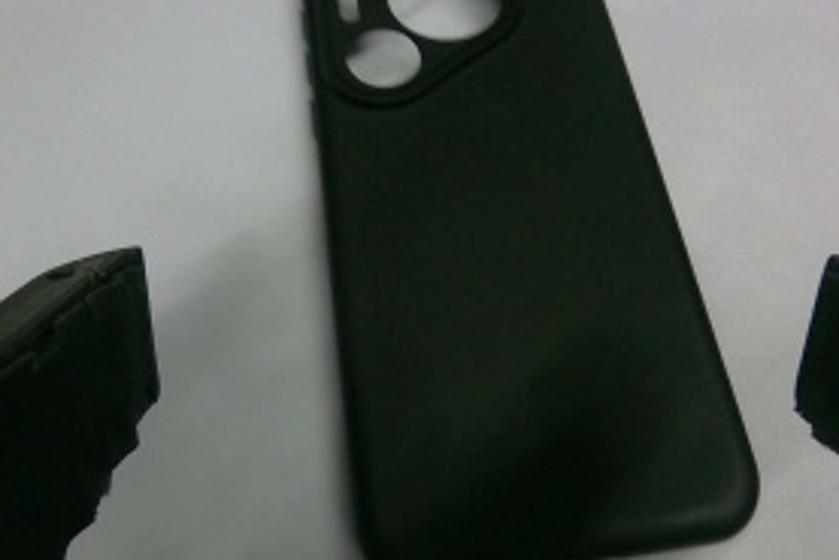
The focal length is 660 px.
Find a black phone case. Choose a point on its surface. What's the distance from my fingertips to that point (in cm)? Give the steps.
Where the fingertips would meet: at (473, 263), depth ≈ 11.2 cm
Black phone case: at (549, 446), depth ≈ 12.5 cm
Forward = object depth - fingertip depth = 12.5 - 11.2 = 1.3 cm
Right of the fingertips ≈ 1.6 cm
Down from the fingertips ≈ 3.5 cm
Distance = √(forward² + right² + down²) = √(1.3² + 1.6² + 3.5²) = 4.1 cm
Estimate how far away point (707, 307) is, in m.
0.15
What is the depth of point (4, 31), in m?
0.17
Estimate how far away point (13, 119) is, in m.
0.16
